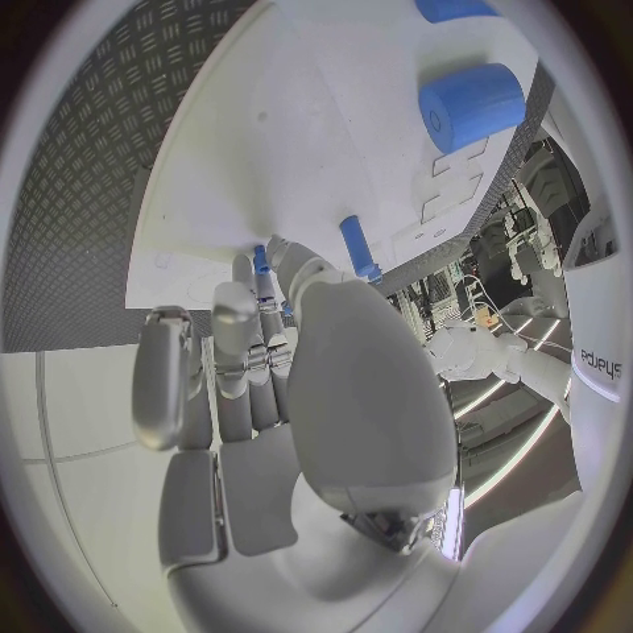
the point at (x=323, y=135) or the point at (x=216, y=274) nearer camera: the point at (x=323, y=135)
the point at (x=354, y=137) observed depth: 81 mm
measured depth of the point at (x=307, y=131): 73 mm
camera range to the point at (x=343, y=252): 207 mm
